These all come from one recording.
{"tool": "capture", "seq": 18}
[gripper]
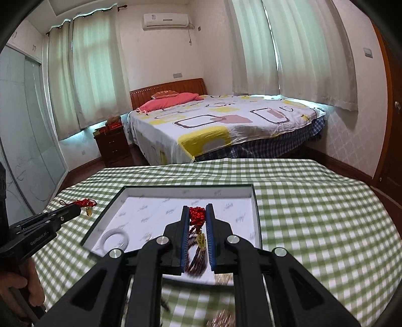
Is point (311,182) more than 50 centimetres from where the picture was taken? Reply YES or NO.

NO

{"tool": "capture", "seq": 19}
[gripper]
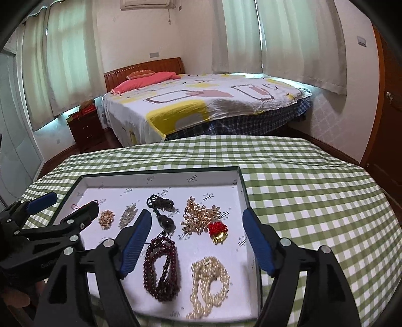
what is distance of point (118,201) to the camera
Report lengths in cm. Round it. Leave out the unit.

25

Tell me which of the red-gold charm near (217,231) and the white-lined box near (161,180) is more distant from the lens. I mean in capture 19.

white-lined box

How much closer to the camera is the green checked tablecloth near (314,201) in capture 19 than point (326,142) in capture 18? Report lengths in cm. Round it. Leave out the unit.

92

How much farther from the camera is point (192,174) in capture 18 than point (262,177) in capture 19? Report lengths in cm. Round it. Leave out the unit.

22

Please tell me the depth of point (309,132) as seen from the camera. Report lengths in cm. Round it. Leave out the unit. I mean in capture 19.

121

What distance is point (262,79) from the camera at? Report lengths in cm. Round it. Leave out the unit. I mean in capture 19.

115

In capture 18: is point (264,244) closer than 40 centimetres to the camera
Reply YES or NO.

YES

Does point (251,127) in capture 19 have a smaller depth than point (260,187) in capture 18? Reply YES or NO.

NO

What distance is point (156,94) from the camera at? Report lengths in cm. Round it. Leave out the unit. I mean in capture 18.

204

